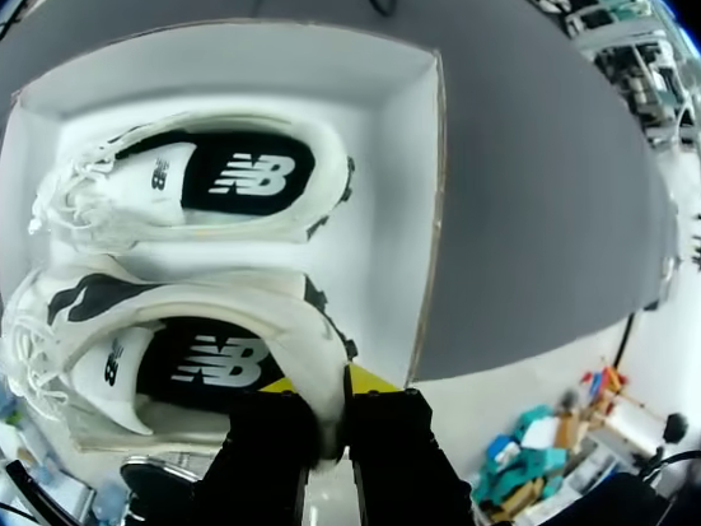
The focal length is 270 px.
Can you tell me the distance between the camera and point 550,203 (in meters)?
0.306

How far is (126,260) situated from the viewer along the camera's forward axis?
0.179m

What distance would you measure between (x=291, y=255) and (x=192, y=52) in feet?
0.606

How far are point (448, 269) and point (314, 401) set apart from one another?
22.4cm

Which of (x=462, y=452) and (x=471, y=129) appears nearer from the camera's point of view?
(x=471, y=129)

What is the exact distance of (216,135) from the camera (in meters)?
0.154

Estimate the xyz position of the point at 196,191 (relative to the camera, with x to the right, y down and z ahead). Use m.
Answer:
(-0.108, -0.051, 0.163)

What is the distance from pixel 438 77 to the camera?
134 mm

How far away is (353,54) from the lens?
0.141 metres

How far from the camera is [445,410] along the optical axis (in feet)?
4.438

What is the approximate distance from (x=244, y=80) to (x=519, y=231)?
347 mm

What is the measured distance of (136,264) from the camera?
185mm

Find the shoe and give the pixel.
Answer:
(180, 357)

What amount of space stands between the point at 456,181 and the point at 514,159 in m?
0.108

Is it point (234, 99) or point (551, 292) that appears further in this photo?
point (551, 292)

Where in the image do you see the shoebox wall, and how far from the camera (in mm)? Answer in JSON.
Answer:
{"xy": [426, 205], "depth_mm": 152}

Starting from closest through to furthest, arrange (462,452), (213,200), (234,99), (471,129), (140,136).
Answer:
(140,136)
(213,200)
(234,99)
(471,129)
(462,452)

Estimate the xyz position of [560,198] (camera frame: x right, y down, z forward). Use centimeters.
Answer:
(32.5, -9.8, 31.2)

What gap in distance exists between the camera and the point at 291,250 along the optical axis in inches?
8.71
